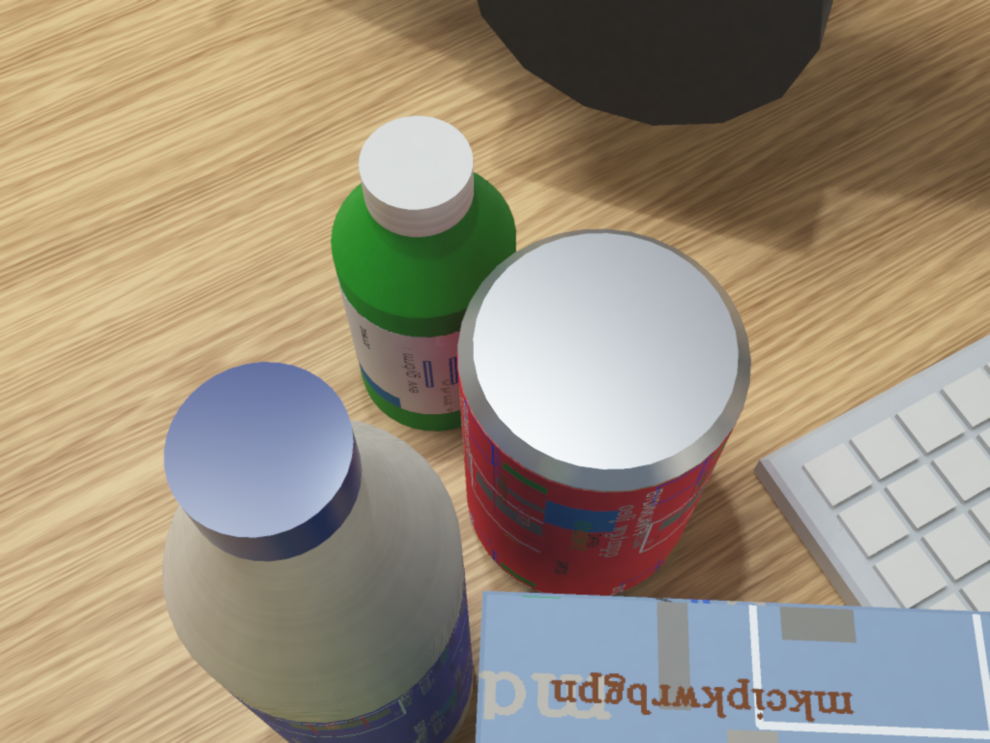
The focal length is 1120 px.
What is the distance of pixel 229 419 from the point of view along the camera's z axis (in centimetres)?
18.0

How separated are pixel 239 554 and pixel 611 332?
0.420 ft

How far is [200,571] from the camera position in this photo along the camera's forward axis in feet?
0.668

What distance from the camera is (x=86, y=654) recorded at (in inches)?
13.98

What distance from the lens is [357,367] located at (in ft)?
1.310

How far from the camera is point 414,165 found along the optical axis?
0.294 meters

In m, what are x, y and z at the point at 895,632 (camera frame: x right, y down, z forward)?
(0.067, 0.043, 0.186)

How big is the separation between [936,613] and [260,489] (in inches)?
4.47

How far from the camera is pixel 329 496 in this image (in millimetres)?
174

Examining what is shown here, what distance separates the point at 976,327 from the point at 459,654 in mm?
243

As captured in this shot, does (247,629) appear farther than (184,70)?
No

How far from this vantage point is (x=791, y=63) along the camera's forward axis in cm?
33.3

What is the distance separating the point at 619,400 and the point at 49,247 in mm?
253

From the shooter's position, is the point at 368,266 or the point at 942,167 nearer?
the point at 368,266

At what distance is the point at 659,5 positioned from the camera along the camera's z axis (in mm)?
330

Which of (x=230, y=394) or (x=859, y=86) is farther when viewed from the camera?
(x=859, y=86)

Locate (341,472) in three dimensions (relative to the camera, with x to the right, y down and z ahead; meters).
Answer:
(-0.024, 0.016, 0.176)
